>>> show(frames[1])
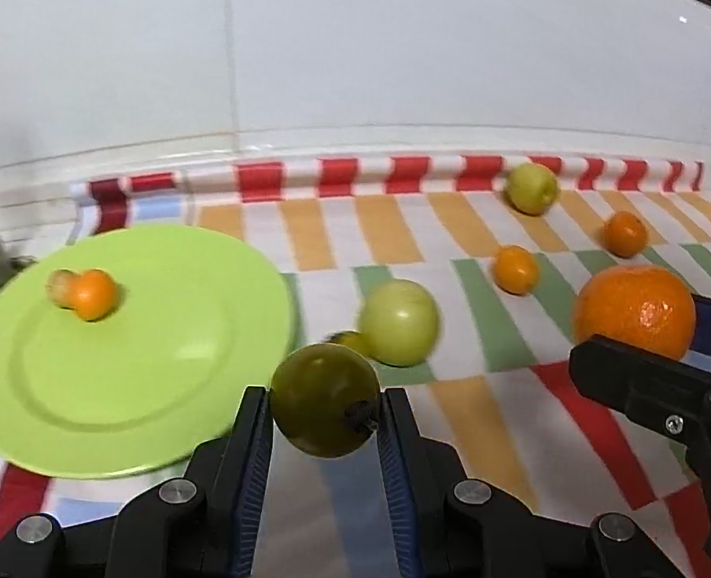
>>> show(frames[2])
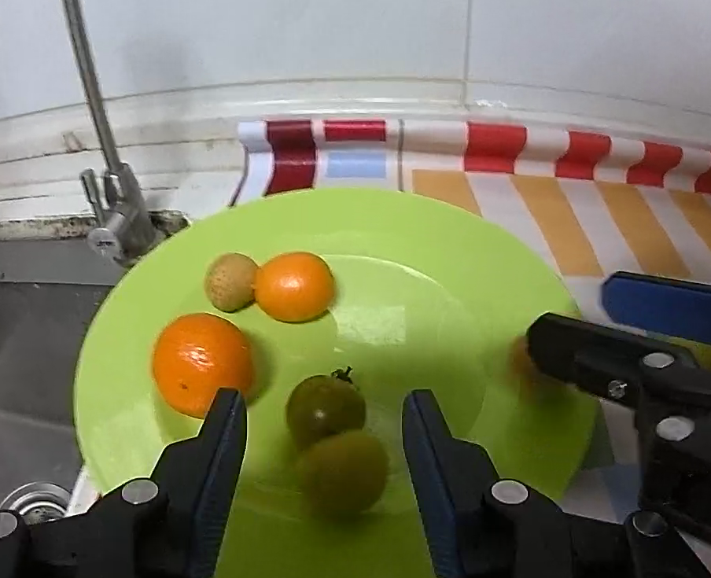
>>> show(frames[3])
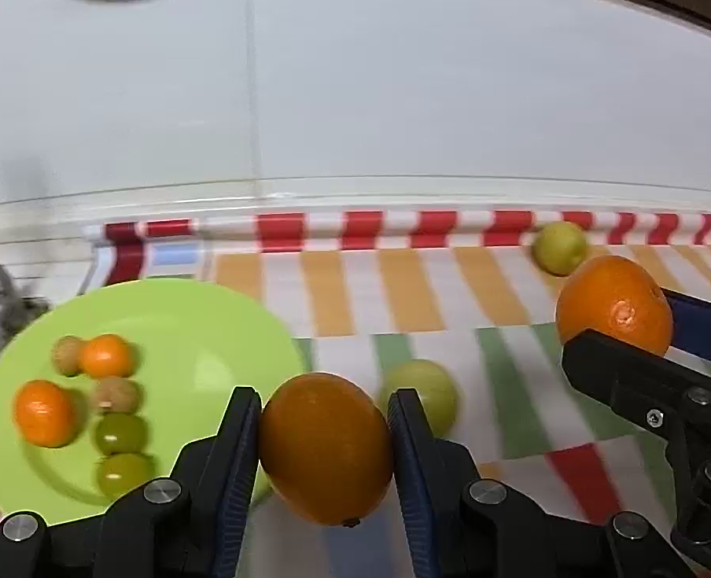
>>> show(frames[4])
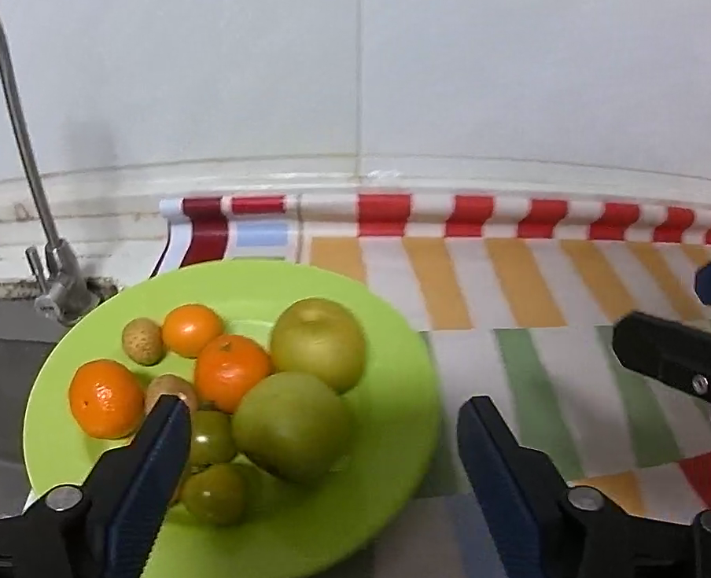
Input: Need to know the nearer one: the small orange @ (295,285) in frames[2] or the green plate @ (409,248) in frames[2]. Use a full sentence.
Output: Of the small orange @ (295,285) in frames[2] and the green plate @ (409,248) in frames[2], the shallower in depth is the small orange.
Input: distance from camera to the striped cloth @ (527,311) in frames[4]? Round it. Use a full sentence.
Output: The depth of the striped cloth @ (527,311) in frames[4] is 32 centimetres.
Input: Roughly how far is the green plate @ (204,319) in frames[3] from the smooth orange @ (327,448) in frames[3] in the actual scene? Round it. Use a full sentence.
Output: The distance separating the green plate @ (204,319) in frames[3] and the smooth orange @ (327,448) in frames[3] is roughly 25 centimetres.
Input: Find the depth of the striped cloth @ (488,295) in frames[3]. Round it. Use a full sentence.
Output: The estimated depth of the striped cloth @ (488,295) in frames[3] from the camera is 39 centimetres.
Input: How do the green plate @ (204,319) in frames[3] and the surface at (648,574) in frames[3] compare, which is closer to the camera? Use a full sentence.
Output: Of the green plate @ (204,319) in frames[3] and the surface at (648,574) in frames[3], the lower depth value goes to the surface at (648,574) in frames[3].
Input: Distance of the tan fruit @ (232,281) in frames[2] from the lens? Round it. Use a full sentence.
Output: Seen from the camera, the tan fruit @ (232,281) in frames[2] lies at a depth of 21 centimetres.
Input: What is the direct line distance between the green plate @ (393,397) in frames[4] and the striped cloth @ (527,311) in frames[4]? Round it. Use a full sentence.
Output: The striped cloth @ (527,311) in frames[4] lies at a distance from the green plate @ (393,397) in frames[4] of about 13 centimetres.
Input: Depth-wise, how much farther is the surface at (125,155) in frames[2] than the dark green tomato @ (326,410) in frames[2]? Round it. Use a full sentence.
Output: Taking the dark green tomato @ (326,410) in frames[2] as the reference, the surface at (125,155) in frames[2] is farther away by 18 centimetres.
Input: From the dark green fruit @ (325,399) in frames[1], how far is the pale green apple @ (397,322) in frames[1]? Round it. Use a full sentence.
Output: The actual distance between the dark green fruit @ (325,399) in frames[1] and the pale green apple @ (397,322) in frames[1] is close to 16 centimetres.
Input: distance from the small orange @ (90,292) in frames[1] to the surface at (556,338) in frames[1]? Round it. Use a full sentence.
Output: As the crow flies, the small orange @ (90,292) in frames[1] to the surface at (556,338) in frames[1] is 31 centimetres.
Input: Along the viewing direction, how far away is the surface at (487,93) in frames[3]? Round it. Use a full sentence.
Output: The estimated depth of the surface at (487,93) in frames[3] from the camera is 38 centimetres.
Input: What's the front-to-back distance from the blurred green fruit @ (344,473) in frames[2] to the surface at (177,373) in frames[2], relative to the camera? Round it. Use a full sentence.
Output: Measured from the camera, the surface at (177,373) in frames[2] sits behind the blurred green fruit @ (344,473) in frames[2] by 2 centimetres.
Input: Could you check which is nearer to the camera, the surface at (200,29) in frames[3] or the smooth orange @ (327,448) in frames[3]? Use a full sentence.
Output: Comparing the surface at (200,29) in frames[3] and the smooth orange @ (327,448) in frames[3], the smaller distance from the camera belongs to the smooth orange @ (327,448) in frames[3].
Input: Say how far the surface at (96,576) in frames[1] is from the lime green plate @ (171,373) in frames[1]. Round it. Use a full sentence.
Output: The actual distance between the surface at (96,576) in frames[1] and the lime green plate @ (171,373) in frames[1] is close to 21 centimetres.
